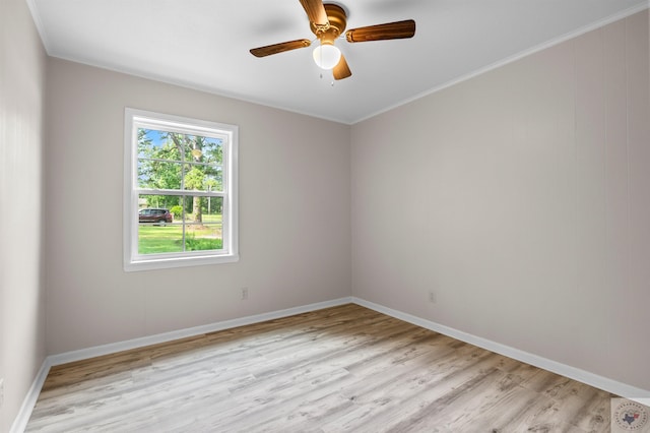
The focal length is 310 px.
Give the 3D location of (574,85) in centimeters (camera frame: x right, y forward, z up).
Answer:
(189, 236, 99)

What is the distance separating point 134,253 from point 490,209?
11.2 ft

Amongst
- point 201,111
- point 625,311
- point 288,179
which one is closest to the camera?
point 625,311

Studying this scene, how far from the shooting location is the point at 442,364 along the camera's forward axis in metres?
2.61

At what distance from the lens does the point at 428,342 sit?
10.1 ft

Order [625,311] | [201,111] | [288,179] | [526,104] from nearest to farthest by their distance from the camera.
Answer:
[625,311] → [526,104] → [201,111] → [288,179]

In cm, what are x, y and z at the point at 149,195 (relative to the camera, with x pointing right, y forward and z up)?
(-177, 313, 21)

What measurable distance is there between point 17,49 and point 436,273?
3727mm

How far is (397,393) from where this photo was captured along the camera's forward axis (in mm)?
2184

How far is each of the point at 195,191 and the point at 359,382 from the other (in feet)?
8.13

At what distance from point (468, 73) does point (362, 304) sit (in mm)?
3048

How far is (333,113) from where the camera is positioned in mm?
4125

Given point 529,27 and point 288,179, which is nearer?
point 529,27

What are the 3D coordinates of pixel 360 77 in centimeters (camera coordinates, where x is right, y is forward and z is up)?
(35, 310, 139)

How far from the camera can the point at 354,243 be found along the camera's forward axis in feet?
14.6

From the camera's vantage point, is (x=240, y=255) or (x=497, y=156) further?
(x=240, y=255)

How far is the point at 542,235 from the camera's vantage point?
2.53 m

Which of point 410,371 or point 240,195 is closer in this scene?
point 410,371

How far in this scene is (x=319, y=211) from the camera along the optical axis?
4.20m

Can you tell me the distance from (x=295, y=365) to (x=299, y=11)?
8.79 ft

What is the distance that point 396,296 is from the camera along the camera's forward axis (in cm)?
382

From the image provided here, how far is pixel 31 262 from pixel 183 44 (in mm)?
1952

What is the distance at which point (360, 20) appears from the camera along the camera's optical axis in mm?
2215
